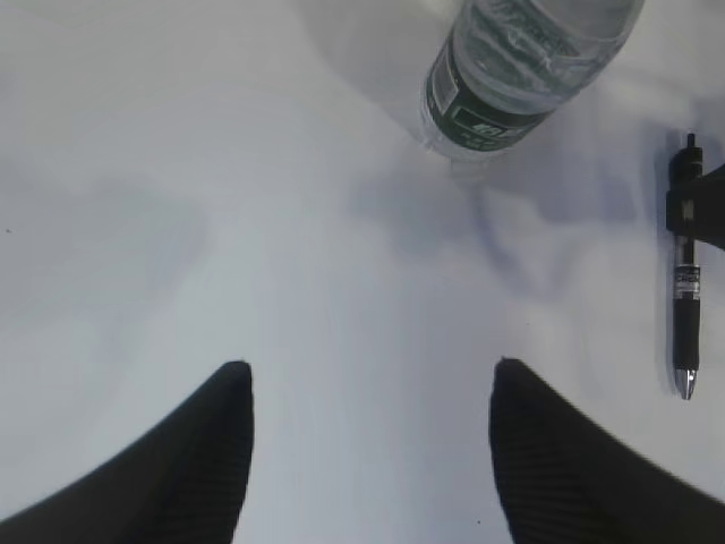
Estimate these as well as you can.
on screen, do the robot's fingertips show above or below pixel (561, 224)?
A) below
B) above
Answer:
A) below
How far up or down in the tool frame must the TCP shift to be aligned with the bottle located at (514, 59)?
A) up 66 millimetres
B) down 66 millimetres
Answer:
A) up 66 millimetres
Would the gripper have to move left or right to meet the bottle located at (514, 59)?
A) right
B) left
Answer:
A) right
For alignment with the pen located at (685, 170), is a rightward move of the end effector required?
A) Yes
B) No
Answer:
A) Yes
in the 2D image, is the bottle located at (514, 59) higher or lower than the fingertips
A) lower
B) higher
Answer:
B) higher
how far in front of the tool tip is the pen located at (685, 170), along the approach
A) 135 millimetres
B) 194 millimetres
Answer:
B) 194 millimetres
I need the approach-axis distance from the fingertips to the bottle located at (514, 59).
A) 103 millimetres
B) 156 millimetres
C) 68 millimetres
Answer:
A) 103 millimetres
